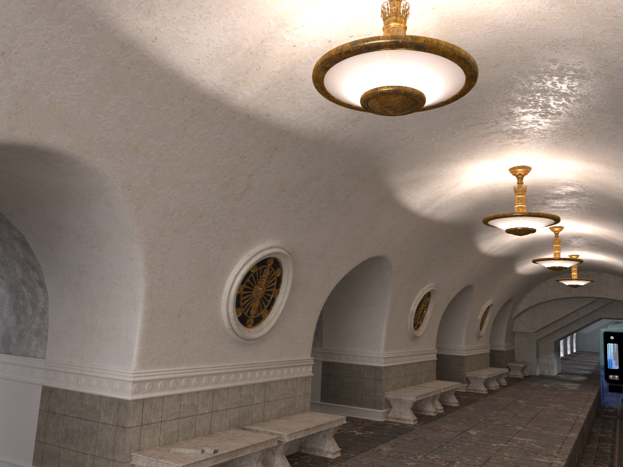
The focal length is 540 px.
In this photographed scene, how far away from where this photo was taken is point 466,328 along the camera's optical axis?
50.0 feet

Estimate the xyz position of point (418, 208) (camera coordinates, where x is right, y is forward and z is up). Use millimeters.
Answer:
(1648, 8282, 388)

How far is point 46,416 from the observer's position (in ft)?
17.7

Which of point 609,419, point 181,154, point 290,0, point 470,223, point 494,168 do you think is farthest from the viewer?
point 609,419

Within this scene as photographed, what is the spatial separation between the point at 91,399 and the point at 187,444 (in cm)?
101

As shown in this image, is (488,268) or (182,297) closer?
(182,297)

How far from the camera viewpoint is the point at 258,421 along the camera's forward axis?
6.56 metres

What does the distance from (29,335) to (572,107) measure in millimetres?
6007

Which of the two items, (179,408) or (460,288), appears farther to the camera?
(460,288)

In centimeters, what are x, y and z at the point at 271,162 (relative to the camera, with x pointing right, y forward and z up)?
(-40, 534, 71)

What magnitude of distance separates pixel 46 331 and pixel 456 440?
20.5 ft

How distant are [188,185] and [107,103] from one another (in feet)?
3.93

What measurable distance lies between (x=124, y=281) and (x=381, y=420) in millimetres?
6420

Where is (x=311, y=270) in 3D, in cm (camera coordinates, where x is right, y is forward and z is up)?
(0, 729, -51)

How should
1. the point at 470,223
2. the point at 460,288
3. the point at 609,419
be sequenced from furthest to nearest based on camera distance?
1. the point at 609,419
2. the point at 460,288
3. the point at 470,223

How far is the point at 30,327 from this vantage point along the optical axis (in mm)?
5771

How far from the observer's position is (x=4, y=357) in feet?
19.3

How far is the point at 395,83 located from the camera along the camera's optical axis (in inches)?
122

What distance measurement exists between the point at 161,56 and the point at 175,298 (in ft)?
8.07

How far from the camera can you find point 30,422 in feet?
18.1

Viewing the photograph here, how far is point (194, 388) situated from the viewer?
561 centimetres

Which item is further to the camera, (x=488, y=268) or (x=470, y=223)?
(x=488, y=268)

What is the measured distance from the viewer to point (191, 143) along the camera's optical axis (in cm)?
453
